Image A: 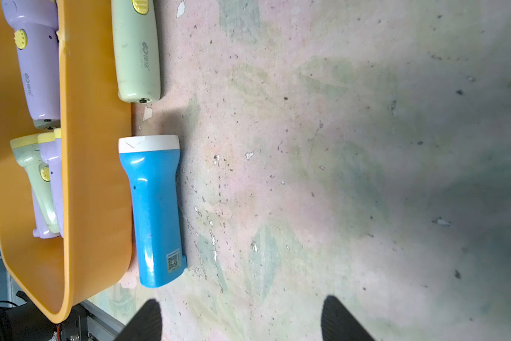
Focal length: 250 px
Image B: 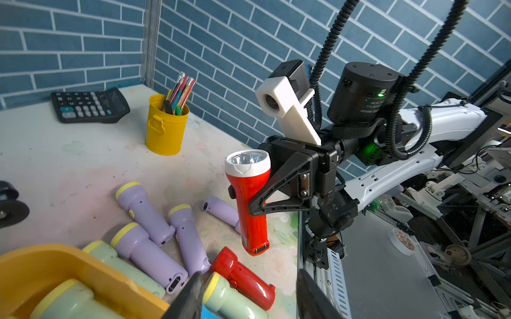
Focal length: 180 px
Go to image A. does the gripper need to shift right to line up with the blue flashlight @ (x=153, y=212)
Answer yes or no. No
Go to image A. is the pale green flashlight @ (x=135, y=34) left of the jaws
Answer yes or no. Yes
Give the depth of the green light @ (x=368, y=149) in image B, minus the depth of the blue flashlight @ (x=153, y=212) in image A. 5.8 centimetres
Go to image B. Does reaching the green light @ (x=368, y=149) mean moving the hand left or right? Right
